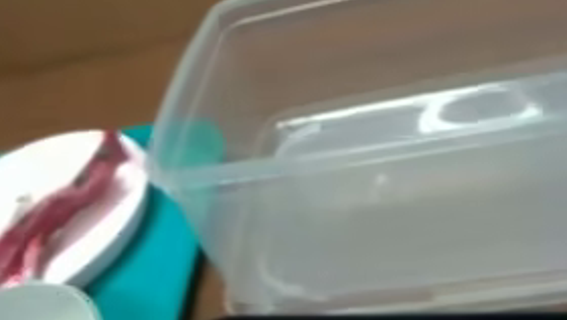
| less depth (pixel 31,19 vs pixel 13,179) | pixel 13,179 |
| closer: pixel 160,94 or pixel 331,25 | pixel 331,25 |
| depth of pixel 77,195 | 438 mm |
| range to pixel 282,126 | 466 mm |
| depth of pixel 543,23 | 410 mm |
